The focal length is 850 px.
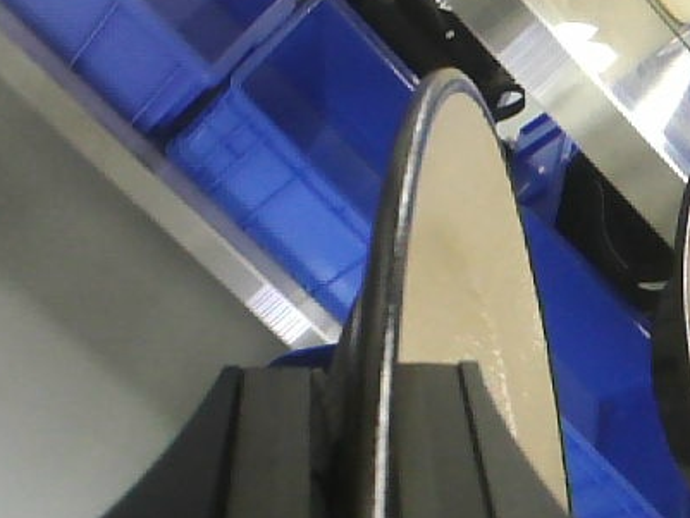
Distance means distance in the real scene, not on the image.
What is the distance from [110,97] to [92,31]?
8.5 cm

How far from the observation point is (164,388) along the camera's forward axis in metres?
1.389

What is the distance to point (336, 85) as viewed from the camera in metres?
1.280

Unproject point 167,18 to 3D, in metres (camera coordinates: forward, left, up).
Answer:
(1.159, 0.245, 0.333)

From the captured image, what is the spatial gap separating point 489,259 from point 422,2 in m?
1.138

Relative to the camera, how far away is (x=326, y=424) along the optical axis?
104 millimetres

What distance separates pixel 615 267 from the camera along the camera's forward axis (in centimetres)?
132.8

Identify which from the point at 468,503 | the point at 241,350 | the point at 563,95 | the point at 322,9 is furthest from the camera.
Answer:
the point at 241,350

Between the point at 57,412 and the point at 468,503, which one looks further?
the point at 57,412

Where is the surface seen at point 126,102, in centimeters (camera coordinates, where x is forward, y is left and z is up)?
(101.8, 26.4, 18.9)

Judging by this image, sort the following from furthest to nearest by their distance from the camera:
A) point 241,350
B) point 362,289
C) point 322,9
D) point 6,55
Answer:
1. point 241,350
2. point 322,9
3. point 6,55
4. point 362,289

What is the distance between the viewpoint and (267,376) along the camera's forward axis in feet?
0.362

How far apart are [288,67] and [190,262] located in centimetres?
44.2

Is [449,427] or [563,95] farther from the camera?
[563,95]

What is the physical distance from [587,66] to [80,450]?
0.889 m

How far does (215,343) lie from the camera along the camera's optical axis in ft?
4.920

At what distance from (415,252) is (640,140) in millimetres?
675

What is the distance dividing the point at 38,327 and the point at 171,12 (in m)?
0.509

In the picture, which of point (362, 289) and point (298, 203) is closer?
point (362, 289)

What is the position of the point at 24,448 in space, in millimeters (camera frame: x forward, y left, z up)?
(1193, 442, -261)

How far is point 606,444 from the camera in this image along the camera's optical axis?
131.4 cm

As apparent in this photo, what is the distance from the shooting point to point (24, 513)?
1156 mm

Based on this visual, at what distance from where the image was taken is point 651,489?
1.203 metres
